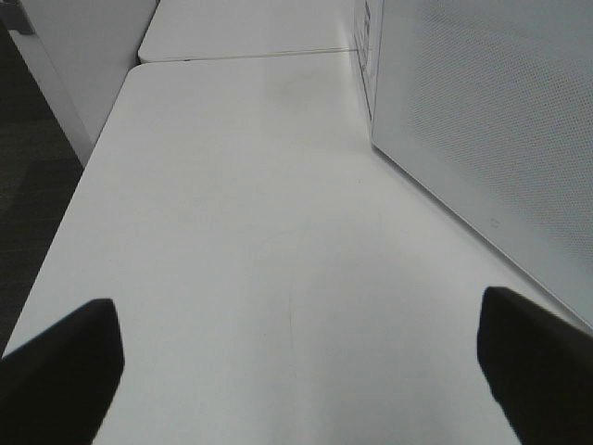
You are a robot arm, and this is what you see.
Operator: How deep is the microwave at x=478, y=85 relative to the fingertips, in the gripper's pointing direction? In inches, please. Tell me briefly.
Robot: 10.9 inches.
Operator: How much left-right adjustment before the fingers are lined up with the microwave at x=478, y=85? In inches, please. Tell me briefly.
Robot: 6.0 inches right, more or less.
